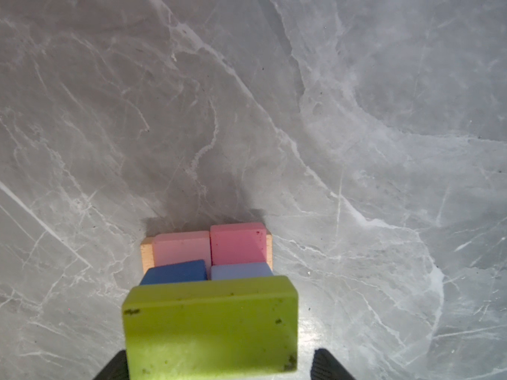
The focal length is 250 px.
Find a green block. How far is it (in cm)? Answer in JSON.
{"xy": [204, 330], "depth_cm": 8.7}
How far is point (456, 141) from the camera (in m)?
0.15
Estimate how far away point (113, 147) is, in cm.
14.4
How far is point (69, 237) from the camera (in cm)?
15.3
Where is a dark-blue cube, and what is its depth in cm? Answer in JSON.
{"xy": [191, 271], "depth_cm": 11.8}
